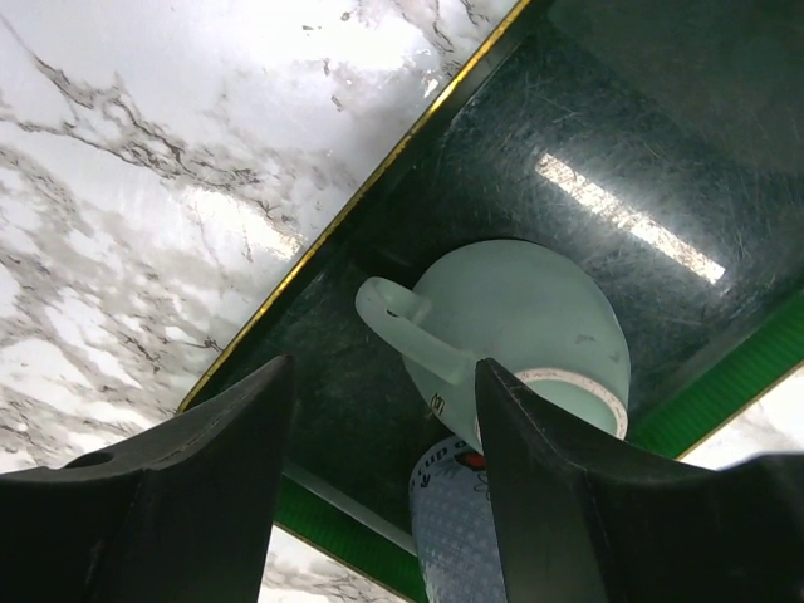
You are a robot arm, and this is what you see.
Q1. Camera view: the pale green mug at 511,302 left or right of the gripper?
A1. right

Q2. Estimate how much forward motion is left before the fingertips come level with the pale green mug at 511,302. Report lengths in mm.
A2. 26 mm

